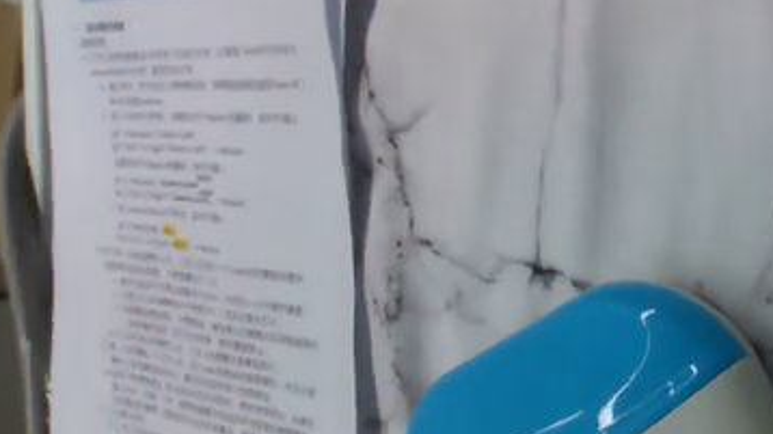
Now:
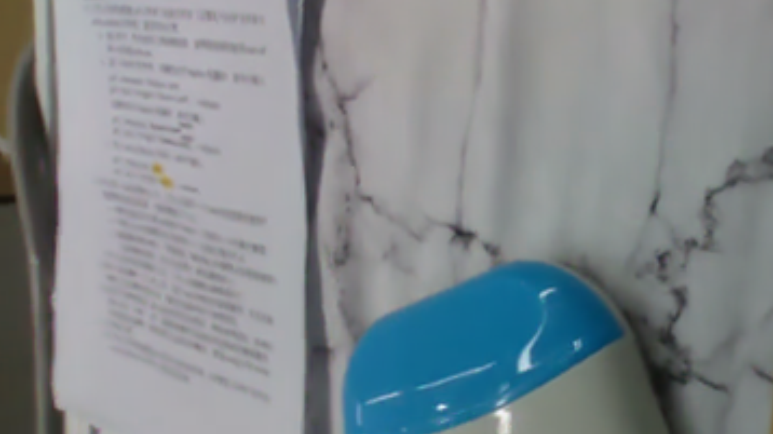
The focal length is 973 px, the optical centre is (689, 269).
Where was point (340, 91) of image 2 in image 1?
[390, 123]
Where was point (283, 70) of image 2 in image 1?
[322, 102]
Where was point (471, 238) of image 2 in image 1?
[554, 275]
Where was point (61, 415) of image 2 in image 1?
out of view
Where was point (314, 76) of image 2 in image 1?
[359, 107]
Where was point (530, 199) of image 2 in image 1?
[629, 224]
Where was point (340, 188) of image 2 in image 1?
[390, 233]
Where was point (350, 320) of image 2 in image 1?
[407, 382]
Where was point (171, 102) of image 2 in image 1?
[186, 153]
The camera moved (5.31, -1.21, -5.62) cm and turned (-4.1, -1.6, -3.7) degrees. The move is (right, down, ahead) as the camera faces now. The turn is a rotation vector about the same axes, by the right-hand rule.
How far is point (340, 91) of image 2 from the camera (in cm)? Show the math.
In image 1: (390, 123)
Lens distortion: small
Without the rotation = (390, 123) rotated by (4.1, 1.6, 3.7) degrees = (428, 34)
Parallax in x = 428 - 340 = 88 px
Pixels from centre = 428 - 689 = -261 px
Depth = (focal length * move right - pixels from centre * move ahead) / parallax = (973 * 5.31 - (-261) * (-5.62)) / 88 = (5166.63 - 1466.82) / 88 = 3699.81 / 88 = 42.0 cm
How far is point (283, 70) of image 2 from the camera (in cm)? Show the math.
In image 1: (322, 102)
Lens distortion: small
Without the rotation = (322, 102) rotated by (4.1, 1.6, 3.7) degrees = (361, 9)
Parallax in x = 361 - 283 = 78 px
Pixels from centre = 361 - 689 = -328 px
Depth = (focal length * move right - pixels from centre * move ahead) / parallax = (973 * 5.31 - (-328) * (-5.62)) / 78 = (5166.63 - 1843.36) / 78 = 3323.27 / 78 = 42.6 cm
